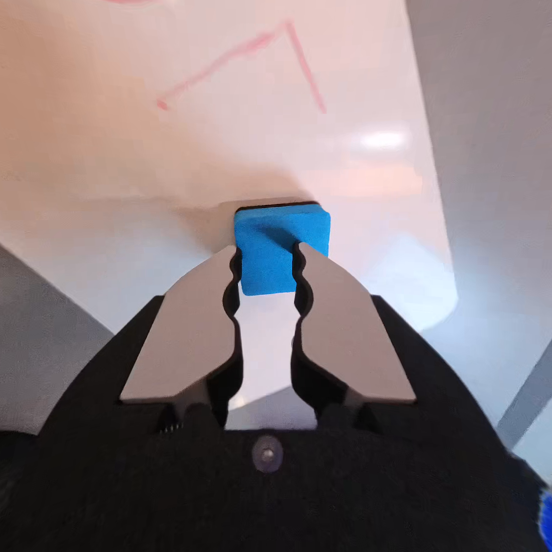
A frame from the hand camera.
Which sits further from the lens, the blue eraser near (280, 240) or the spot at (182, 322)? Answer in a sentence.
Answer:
Of the pair the spot at (182, 322) and the blue eraser near (280, 240), the one farther out is the blue eraser near (280, 240).
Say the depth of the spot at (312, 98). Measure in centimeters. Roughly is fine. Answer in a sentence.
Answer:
Looking through the camera, the spot at (312, 98) is about 13 centimeters away.
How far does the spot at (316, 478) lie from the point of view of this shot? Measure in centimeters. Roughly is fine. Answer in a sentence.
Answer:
Relative to the camera, the spot at (316, 478) sits at a depth of 5 centimeters.
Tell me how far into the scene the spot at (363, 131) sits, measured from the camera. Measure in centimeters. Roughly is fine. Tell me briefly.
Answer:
The depth of the spot at (363, 131) is 14 centimeters.
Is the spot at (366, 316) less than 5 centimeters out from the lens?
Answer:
No
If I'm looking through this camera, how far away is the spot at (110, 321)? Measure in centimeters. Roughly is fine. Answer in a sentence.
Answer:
The range from the camera to the spot at (110, 321) is 18 centimeters.
